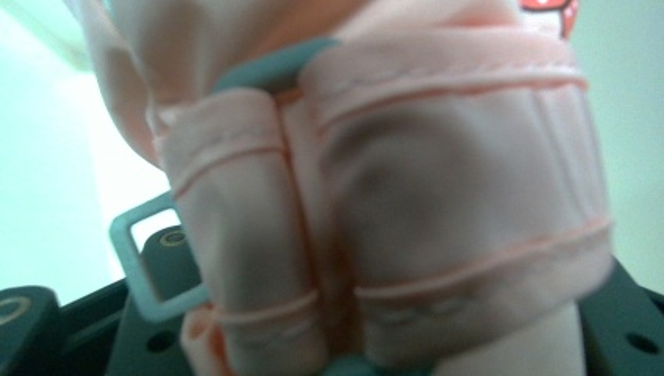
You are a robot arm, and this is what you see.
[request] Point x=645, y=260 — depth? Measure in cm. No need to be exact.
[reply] 17 cm
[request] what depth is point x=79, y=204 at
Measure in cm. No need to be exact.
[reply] 18 cm
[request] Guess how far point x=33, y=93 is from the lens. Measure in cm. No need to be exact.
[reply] 19 cm
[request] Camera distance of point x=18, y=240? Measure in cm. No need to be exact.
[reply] 17 cm
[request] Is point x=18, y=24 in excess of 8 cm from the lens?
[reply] Yes
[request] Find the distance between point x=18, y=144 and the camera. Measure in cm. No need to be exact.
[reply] 18 cm
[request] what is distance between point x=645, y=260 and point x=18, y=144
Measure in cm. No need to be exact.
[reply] 34 cm
